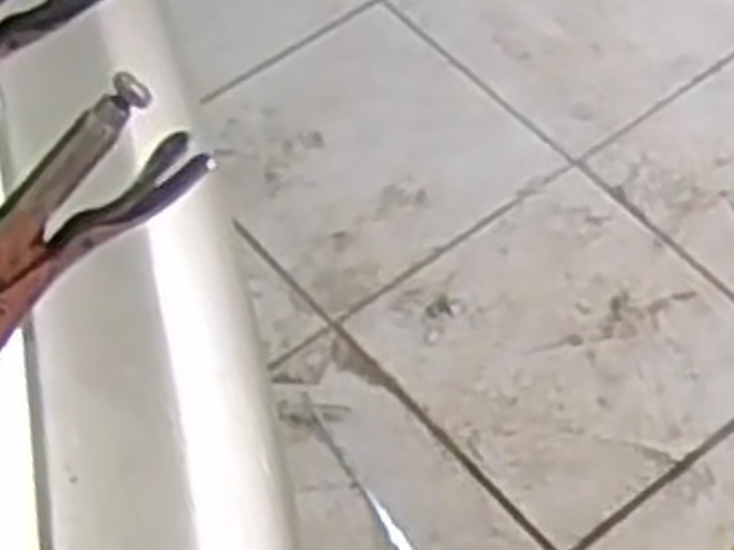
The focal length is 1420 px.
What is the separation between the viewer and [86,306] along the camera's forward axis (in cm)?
53.6

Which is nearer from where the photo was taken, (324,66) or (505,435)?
(505,435)

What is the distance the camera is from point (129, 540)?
0.49 metres

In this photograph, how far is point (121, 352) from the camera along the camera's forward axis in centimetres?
53.6

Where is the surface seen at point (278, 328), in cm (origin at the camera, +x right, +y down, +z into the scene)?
(-8.4, 5.1, 135.7)

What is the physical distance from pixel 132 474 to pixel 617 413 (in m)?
0.83

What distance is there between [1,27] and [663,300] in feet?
3.17

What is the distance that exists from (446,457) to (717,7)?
2.150ft

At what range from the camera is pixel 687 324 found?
53.42 inches

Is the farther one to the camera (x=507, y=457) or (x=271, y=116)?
(x=271, y=116)

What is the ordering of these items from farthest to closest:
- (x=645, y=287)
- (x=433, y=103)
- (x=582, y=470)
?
(x=433, y=103), (x=645, y=287), (x=582, y=470)

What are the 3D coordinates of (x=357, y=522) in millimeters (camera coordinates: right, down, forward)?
(-9, 216, 1234)

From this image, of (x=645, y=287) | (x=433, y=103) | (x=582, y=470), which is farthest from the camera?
(x=433, y=103)

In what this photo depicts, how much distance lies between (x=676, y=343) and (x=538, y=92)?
13.92 inches

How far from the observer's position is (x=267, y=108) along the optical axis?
1.56m

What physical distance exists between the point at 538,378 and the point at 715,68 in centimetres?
46.2

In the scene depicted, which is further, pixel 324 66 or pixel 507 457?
pixel 324 66

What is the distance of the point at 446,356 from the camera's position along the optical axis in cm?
133.4

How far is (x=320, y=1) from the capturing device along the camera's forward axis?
66.18 inches

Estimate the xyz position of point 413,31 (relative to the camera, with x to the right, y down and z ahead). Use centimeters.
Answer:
(5.3, -27.7, 162.5)

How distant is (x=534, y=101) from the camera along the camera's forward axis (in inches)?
60.82

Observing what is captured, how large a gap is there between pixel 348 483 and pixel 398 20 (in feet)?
2.02

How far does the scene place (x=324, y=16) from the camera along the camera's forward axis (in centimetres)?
166.5
